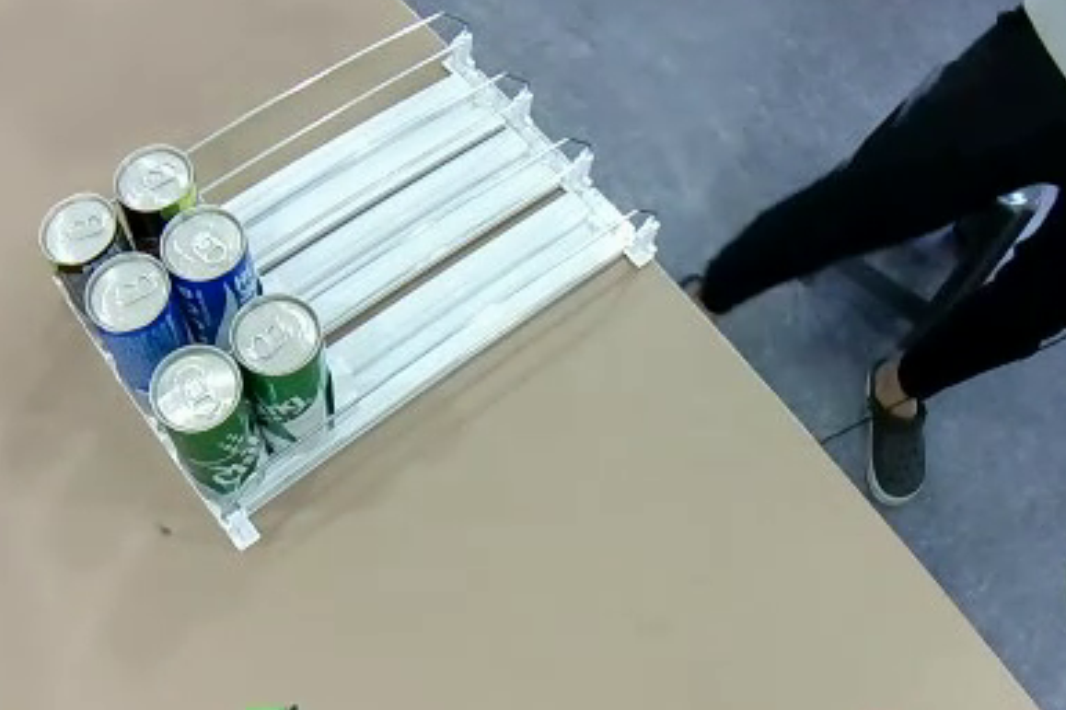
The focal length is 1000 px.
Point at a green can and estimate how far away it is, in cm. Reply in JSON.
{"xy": [274, 332], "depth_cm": 53.7}
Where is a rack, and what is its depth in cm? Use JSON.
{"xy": [418, 214], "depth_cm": 72.8}
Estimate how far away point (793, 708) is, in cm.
65.2
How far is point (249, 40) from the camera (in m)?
0.77
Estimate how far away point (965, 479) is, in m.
1.76
